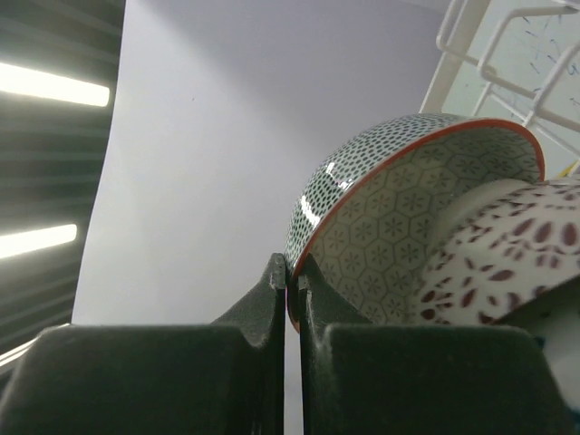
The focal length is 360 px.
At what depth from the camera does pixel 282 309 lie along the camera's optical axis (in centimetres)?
8.7

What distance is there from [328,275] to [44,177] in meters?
2.380

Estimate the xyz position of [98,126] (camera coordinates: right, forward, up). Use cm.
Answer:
(-125.0, 222.9, 60.7)

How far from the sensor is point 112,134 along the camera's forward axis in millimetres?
883

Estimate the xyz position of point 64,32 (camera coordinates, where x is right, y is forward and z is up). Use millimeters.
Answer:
(-1214, 1845, 999)

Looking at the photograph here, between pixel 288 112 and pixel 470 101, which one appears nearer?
pixel 470 101

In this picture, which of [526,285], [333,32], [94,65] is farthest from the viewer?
[94,65]

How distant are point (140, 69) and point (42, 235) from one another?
1.721 metres

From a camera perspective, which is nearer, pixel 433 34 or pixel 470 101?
pixel 470 101

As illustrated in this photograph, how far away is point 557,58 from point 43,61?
7.266 ft

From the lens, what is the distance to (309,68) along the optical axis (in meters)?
0.679

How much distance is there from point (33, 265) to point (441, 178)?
2576 mm

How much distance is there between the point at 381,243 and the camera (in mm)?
178

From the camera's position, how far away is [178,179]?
83.6 cm

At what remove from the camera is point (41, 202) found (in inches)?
80.81

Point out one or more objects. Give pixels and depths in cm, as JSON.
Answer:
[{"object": "blue-grey dotted bowl", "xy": [408, 236], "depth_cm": 17.9}]

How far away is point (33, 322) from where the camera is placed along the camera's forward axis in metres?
2.235

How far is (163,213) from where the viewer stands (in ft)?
2.853
